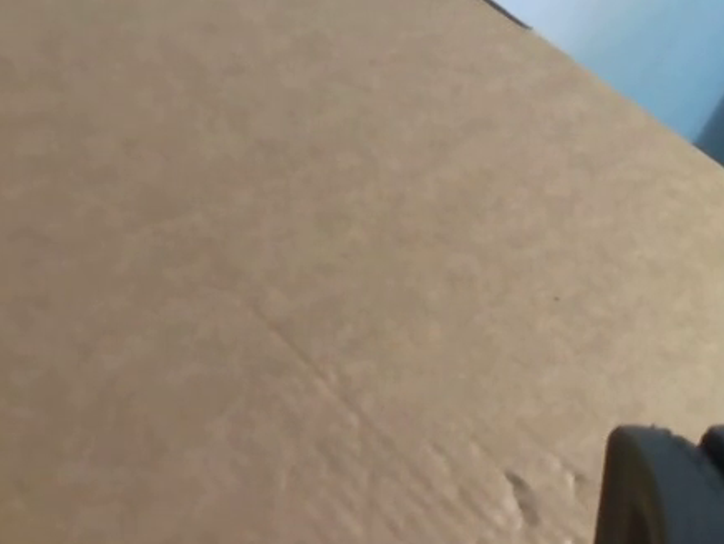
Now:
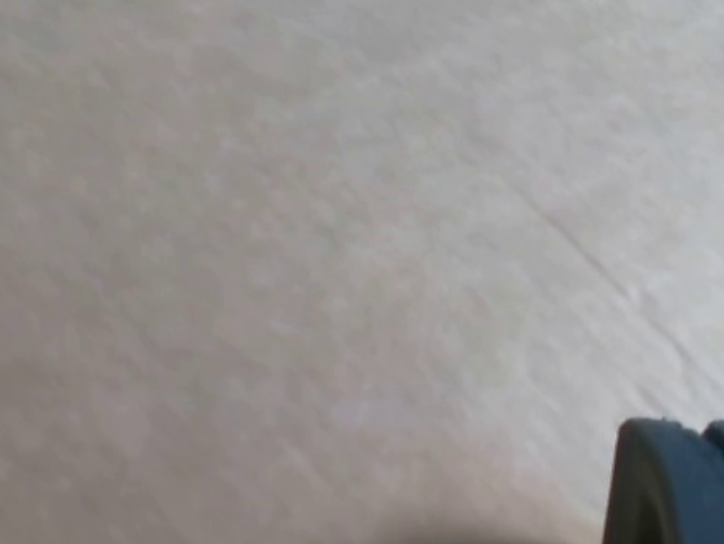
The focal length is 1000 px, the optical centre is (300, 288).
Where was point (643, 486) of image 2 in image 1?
on the gripper
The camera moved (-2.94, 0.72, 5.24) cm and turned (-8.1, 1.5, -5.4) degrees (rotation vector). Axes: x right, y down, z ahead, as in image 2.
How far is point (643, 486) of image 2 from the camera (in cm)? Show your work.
Match in image 1: it moves with the camera, so can't triangulate
Depth by eye: about 10.4 cm
